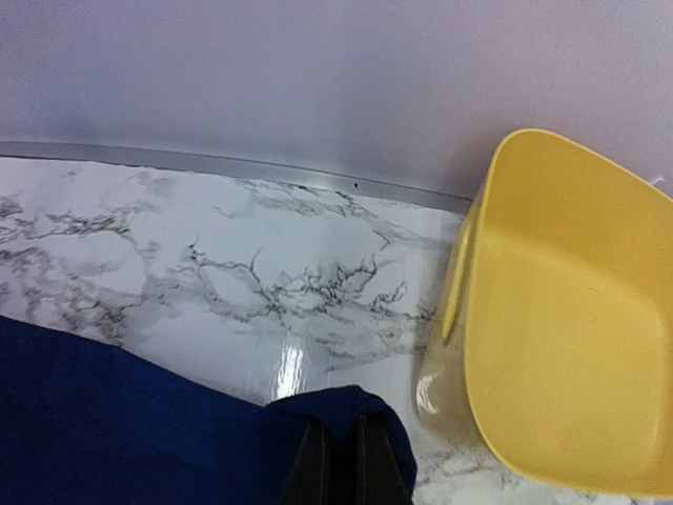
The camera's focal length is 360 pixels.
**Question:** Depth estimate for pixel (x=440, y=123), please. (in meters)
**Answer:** 0.248 meters

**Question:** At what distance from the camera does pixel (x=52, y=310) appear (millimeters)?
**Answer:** 238 millimeters

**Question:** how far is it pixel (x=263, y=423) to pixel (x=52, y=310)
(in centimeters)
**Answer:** 20.1 centimeters

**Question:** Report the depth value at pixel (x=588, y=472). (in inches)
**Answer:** 8.0 inches

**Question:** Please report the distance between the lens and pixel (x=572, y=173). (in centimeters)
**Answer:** 21.5 centimeters

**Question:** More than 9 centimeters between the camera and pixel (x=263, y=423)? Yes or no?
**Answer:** Yes

